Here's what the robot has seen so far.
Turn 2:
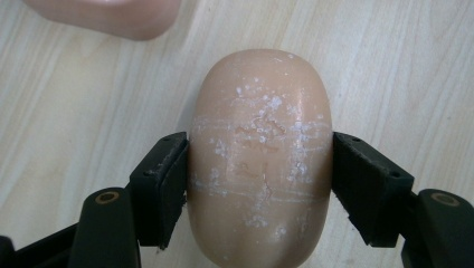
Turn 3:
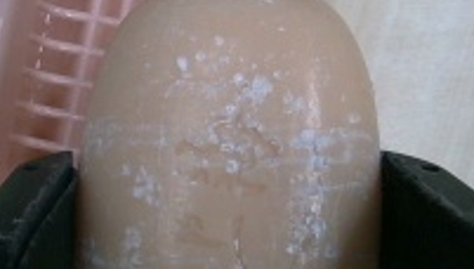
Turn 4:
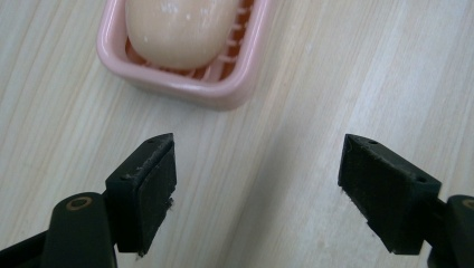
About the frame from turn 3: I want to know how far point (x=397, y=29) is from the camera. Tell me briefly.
Looks like 17.3 centimetres.
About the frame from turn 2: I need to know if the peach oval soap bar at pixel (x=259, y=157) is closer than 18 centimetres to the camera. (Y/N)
Y.
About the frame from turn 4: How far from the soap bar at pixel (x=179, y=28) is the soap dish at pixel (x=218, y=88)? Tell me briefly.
Straight line: 3.3 centimetres.
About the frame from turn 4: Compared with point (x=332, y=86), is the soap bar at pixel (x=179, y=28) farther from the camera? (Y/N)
N.
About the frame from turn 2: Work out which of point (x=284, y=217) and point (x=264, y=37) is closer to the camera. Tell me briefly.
It looks like point (x=284, y=217) is nearer.
